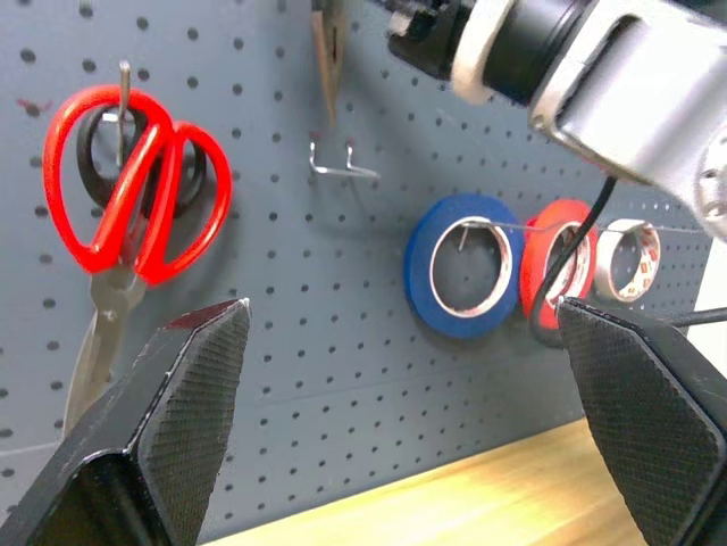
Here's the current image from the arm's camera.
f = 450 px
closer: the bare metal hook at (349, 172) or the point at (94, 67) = the point at (94, 67)
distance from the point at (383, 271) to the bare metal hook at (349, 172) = 82 millimetres
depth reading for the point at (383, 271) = 344 millimetres
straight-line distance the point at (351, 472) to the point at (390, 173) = 257 millimetres
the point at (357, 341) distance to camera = 354 millimetres
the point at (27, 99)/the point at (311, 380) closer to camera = the point at (27, 99)
